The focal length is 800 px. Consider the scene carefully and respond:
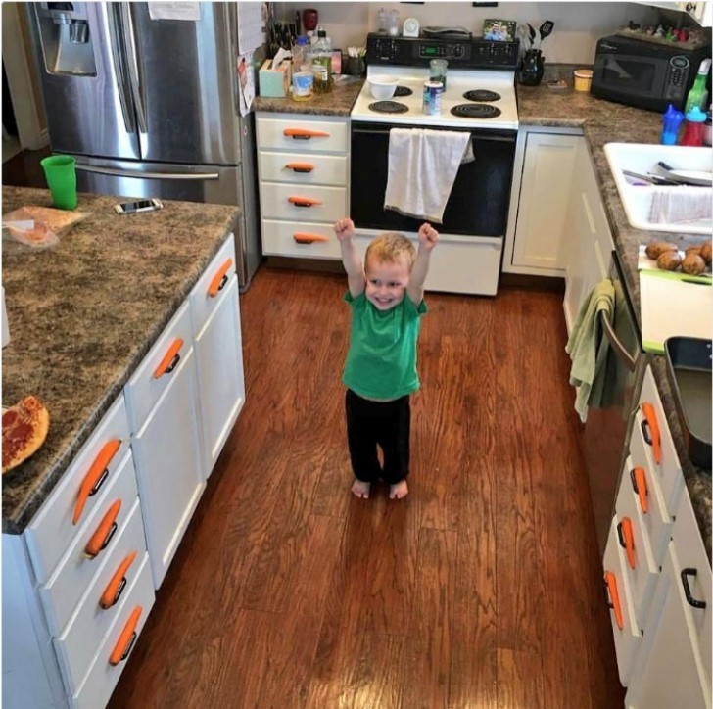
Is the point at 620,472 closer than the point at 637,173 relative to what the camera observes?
Yes

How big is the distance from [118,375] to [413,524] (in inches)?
46.2

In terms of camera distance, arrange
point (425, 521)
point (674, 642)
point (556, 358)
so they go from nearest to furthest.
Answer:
point (674, 642) < point (425, 521) < point (556, 358)

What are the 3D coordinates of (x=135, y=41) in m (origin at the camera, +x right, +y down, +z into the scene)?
(-0.89, -1.26, 3.22)

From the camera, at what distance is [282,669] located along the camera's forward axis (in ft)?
6.71

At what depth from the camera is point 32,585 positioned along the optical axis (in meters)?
1.44

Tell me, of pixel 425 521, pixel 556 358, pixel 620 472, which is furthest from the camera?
pixel 556 358

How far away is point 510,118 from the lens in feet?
10.9

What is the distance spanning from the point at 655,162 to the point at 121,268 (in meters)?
1.97

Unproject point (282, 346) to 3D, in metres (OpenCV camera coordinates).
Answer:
(-0.31, -0.04, 3.39)

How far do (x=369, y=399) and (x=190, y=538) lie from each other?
2.29 ft

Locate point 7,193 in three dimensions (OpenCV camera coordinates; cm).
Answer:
(-109, -50, 250)

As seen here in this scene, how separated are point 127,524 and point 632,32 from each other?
293 centimetres

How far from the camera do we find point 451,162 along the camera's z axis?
11.0 ft

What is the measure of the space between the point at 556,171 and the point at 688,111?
0.56 meters

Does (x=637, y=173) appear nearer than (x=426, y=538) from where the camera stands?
No

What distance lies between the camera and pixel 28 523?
1369 millimetres

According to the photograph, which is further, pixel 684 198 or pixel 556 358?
pixel 556 358

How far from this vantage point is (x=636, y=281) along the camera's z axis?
2074mm

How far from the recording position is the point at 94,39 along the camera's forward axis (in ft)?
10.7

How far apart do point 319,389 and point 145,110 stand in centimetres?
141

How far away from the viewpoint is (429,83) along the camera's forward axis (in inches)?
134

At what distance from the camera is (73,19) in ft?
10.7
